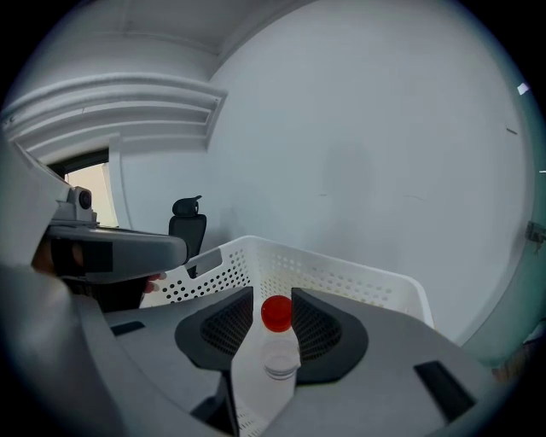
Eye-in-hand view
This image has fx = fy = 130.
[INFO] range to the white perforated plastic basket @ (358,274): 6.9 in
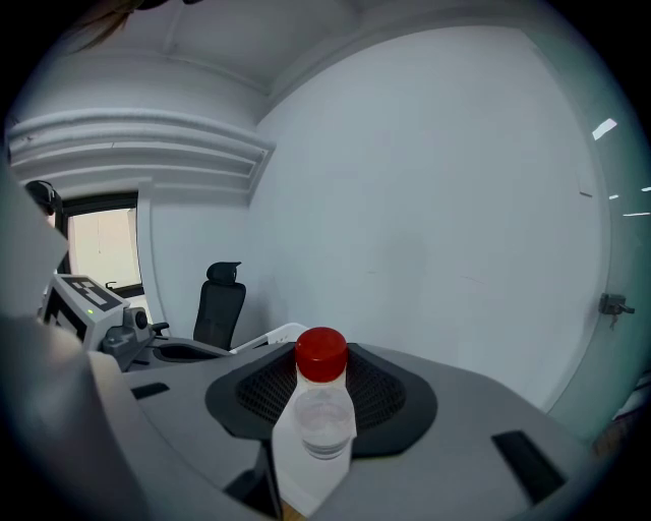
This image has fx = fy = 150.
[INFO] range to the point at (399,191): 23.9 in
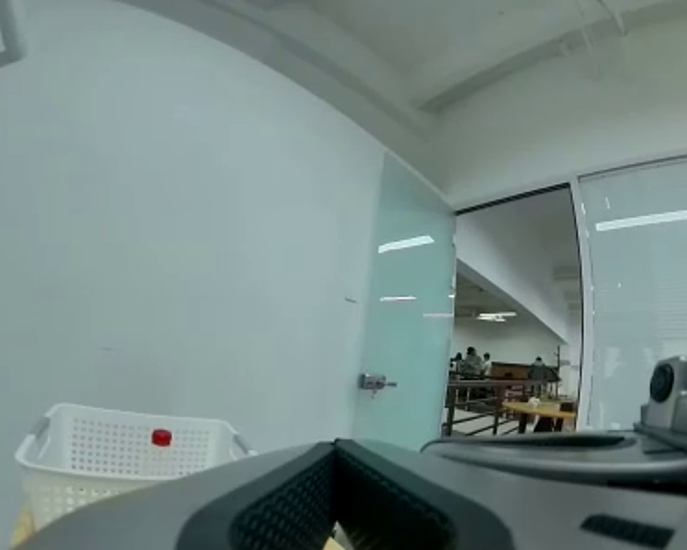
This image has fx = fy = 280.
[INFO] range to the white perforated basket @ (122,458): 15.5 in
